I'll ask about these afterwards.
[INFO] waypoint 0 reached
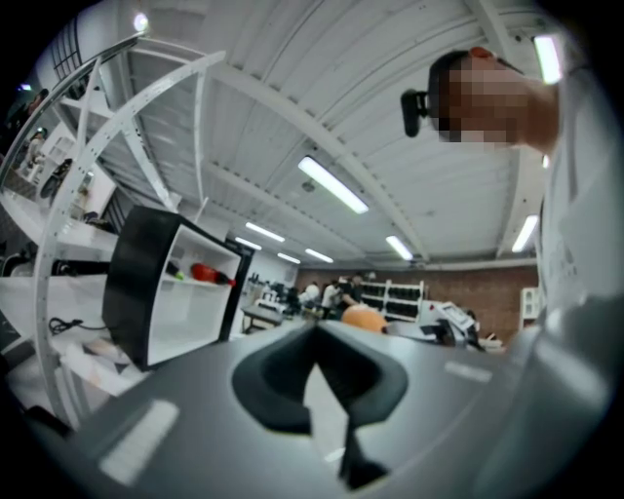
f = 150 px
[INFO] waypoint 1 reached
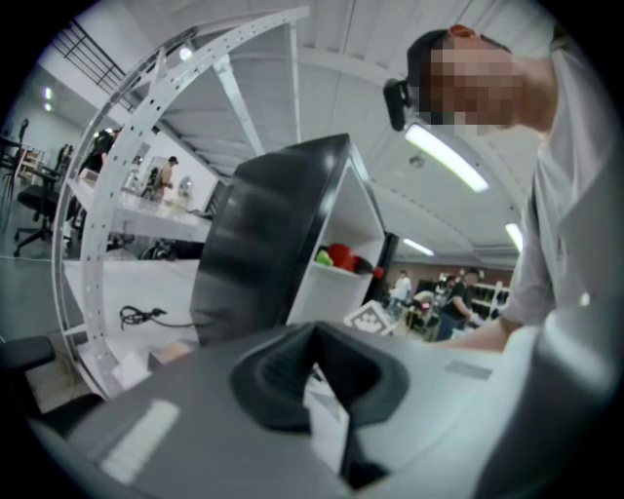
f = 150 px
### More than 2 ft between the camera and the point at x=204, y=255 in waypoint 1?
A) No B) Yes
A)

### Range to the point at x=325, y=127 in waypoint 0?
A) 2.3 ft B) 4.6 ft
B)

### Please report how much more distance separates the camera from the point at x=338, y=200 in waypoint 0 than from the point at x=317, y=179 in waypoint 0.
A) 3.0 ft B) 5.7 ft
A)

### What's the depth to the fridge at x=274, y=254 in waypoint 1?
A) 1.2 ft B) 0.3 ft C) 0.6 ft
C)

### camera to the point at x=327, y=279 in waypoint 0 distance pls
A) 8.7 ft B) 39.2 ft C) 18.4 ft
C)

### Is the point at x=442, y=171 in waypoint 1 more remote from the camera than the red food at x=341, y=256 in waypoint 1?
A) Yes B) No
A)

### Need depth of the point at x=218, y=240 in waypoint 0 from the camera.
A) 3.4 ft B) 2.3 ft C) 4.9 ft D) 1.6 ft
D)

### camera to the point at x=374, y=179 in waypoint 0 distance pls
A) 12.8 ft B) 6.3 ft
B)

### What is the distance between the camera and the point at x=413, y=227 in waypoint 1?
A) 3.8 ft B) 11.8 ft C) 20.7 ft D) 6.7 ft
B)

